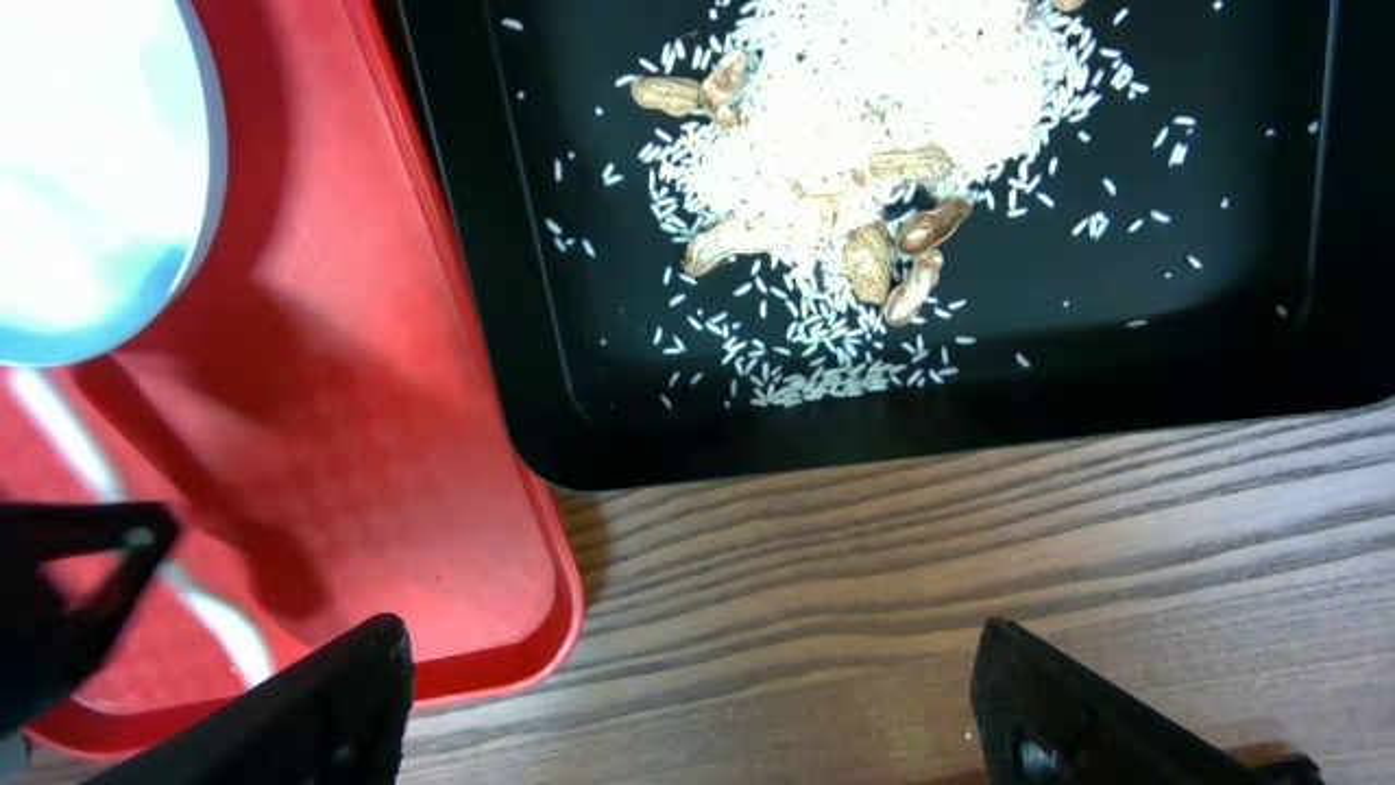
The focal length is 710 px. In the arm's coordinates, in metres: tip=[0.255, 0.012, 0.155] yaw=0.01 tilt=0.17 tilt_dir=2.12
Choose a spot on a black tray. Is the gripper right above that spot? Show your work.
Black tray: pixel (1271, 64)
Spot straight below the gripper: (734, 364)
Gap right in the picture ≈ 0.155 m
Gap up in the picture ≈ 0.095 m
Picture right, in the arm's axes = (cos(yaw), sin(yaw)) = (cos(0.01), sin(0.01)) = (1.000, 0.010)
Picture up, in the arm's axes = (-sin(yaw), cos(yaw)) = (-0.010, 1.000)
Move = gap right × picture right + gap up × picture up = 0.155 × (1.000, 0.010) + 0.095 × (-0.010, 1.000) = (0.154, 0.097) m
Target = tip + move = (0.255, 0.012) + (0.154, 0.097) = (0.409, 0.109) m
Distance to move = √(0.154² + 0.097²) = 0.182 m
Lined up (within 0.02 m)? 0.182 ≥ 0.02, so no
